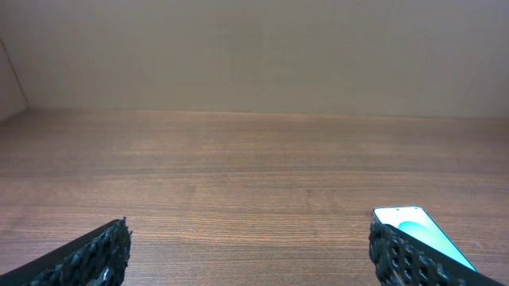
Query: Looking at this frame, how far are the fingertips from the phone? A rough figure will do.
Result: 31 cm
